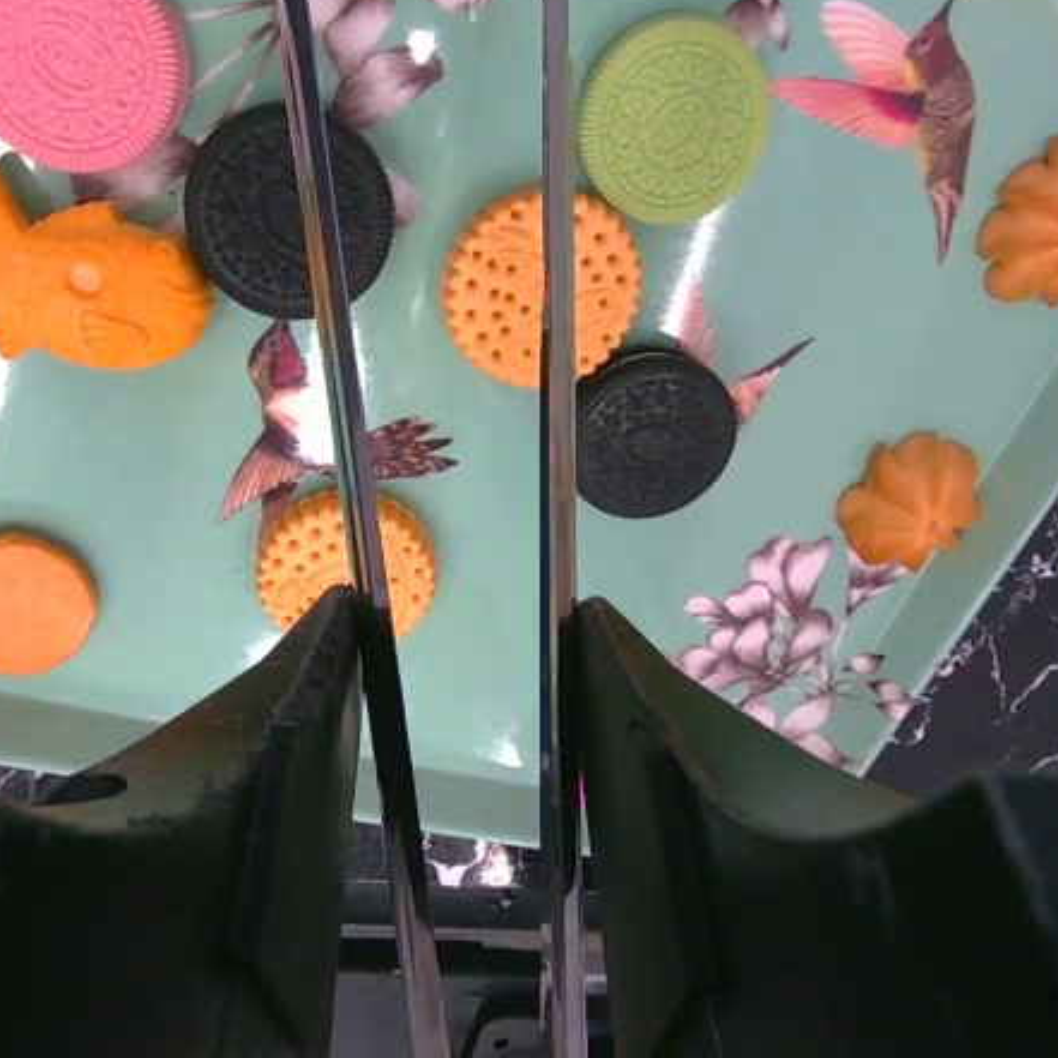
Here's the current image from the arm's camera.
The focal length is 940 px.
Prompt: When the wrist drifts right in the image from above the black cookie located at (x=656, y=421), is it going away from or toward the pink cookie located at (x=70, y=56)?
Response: away from

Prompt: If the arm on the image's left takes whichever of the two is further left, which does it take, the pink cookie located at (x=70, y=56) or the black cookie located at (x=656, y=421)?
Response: the pink cookie

